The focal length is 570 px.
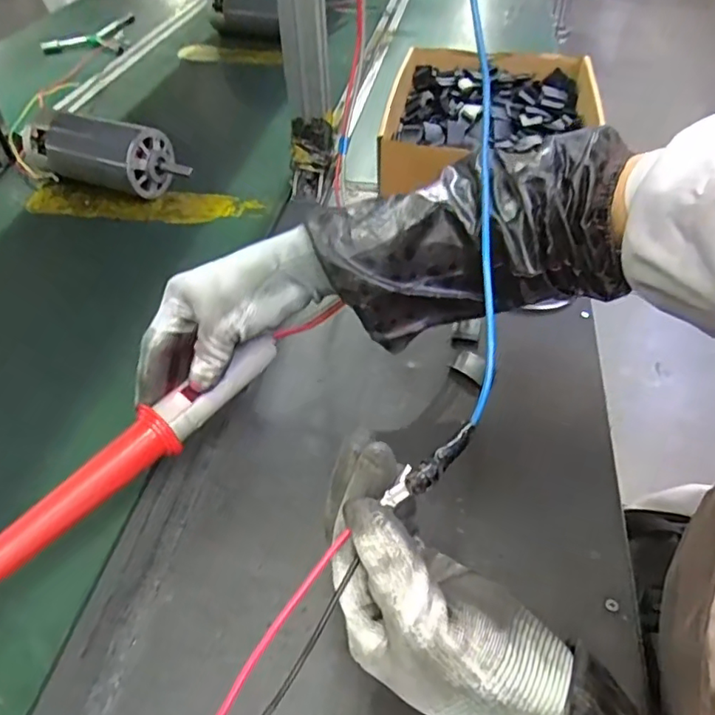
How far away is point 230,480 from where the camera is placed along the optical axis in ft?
1.393

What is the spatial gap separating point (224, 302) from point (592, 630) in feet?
1.006

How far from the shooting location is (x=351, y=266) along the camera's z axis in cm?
37.3

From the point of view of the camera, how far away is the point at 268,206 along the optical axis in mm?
678

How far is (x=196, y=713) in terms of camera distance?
0.320 metres

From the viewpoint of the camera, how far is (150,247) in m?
0.643

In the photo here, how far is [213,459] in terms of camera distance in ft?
1.427

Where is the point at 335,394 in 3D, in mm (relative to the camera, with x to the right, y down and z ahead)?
(-18, 30, 475)

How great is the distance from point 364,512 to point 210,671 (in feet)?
0.558

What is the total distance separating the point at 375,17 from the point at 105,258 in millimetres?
876

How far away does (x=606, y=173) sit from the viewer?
36.1 cm

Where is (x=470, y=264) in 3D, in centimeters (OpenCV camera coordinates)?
(7.6, -6.3, 38.6)

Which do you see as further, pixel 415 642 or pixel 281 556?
pixel 281 556

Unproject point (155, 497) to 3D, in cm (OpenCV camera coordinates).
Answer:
(-14.5, 10.1, 41.2)

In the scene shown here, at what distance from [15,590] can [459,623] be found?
30.2 centimetres

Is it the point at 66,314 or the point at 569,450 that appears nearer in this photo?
the point at 569,450

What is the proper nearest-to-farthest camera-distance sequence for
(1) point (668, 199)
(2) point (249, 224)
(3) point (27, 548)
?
(1) point (668, 199) < (3) point (27, 548) < (2) point (249, 224)

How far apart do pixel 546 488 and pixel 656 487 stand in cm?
108.7

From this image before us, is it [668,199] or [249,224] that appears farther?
[249,224]

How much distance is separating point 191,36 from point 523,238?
103.4cm

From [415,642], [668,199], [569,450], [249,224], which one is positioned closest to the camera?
[415,642]

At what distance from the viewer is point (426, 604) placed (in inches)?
9.27

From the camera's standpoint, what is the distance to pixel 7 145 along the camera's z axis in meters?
0.768
